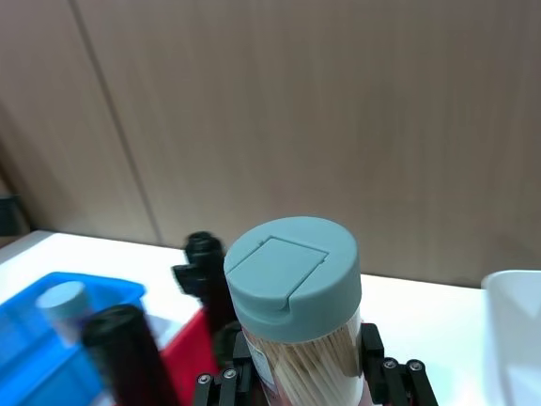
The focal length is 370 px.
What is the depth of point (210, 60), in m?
0.470
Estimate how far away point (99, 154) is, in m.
0.637
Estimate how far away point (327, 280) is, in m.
0.111
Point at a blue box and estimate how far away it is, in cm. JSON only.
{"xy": [49, 378], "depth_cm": 34.6}
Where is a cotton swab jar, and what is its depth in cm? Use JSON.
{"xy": [293, 274], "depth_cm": 11.6}
